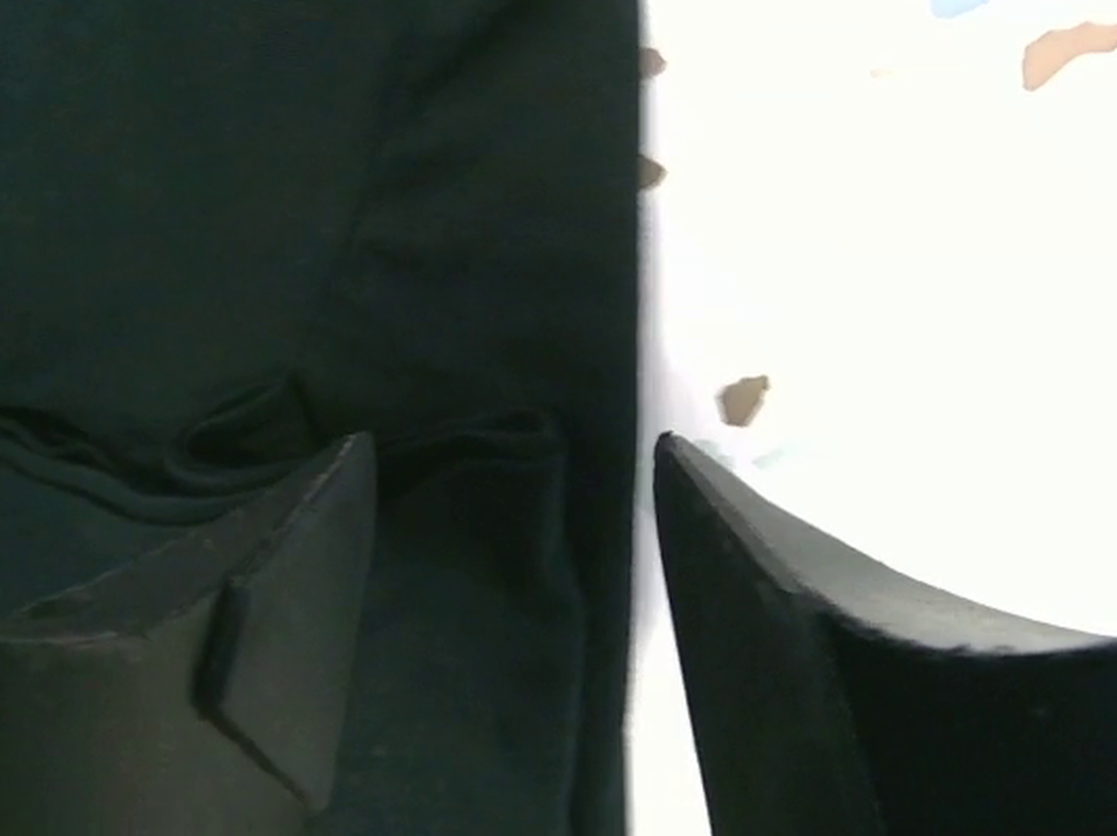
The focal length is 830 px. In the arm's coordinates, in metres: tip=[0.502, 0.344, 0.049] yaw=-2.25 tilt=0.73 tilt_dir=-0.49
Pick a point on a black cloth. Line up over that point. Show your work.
Black cloth: at (235, 141)
Spot straight below the gripper: (525, 428)
Error right in the image ≈ -0.057 m
Error up in the image ≈ 0.056 m
Image right, in the arm's axes = (cos(yaw), sin(yaw)) = (cos(-2.25), sin(-2.25)) = (-0.628, -0.778)
Image up, in the arm's axes = (-sin(yaw), cos(yaw)) = (0.778, -0.628)
Move = error right × image right + error up × image up = -0.057 × (-0.628, -0.778) + 0.056 × (0.778, -0.628) = (0.079, 0.009) m
Target = tip + move = (0.502, 0.344) + (0.079, 0.009) = (0.581, 0.353) m
Distance to move = √(0.079² + 0.009²) = 0.080 m
Already lined up (within 0.02 m)? 0.080 ≥ 0.02, so no
